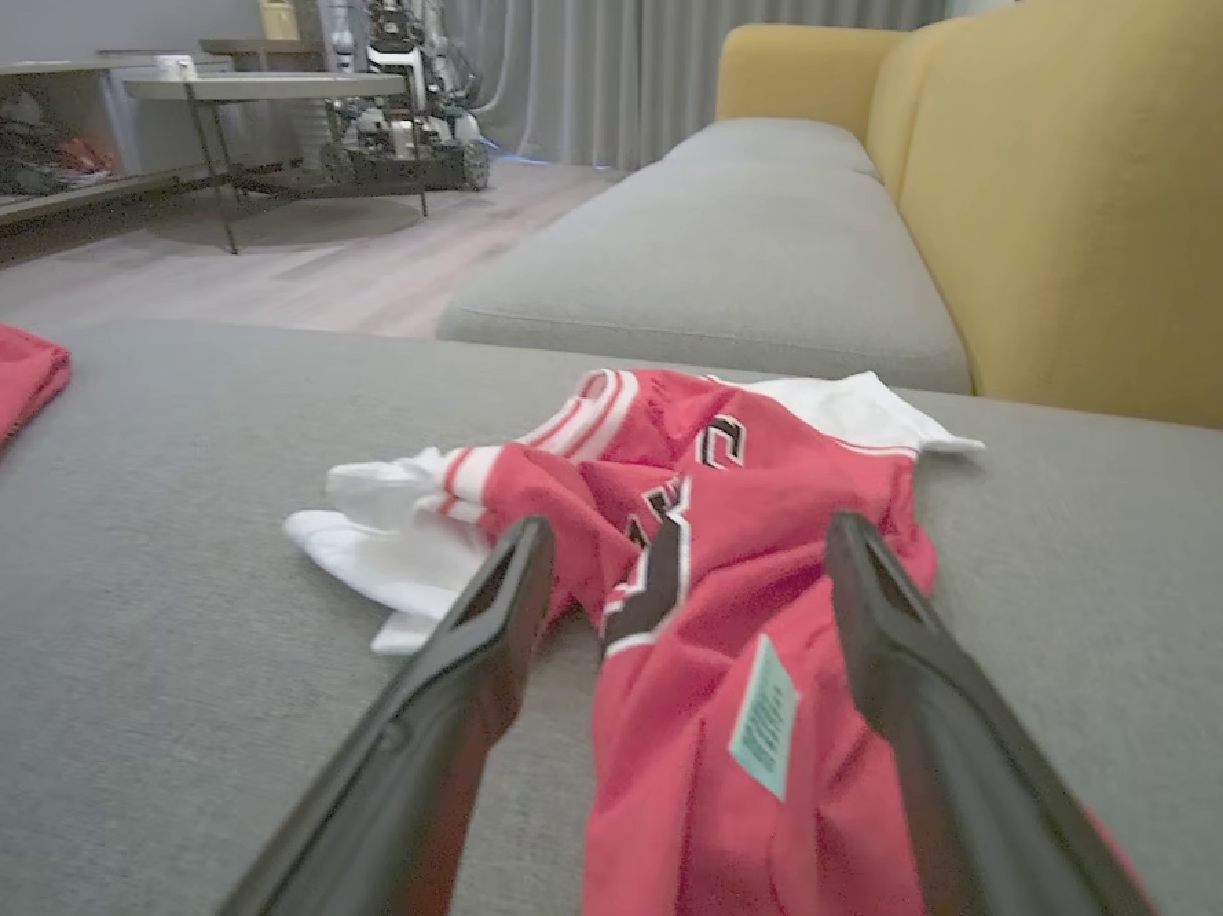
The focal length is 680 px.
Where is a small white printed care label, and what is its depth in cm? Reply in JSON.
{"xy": [771, 698], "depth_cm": 16.6}
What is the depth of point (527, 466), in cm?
23.7
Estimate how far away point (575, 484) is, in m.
0.258
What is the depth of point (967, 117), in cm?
93.6
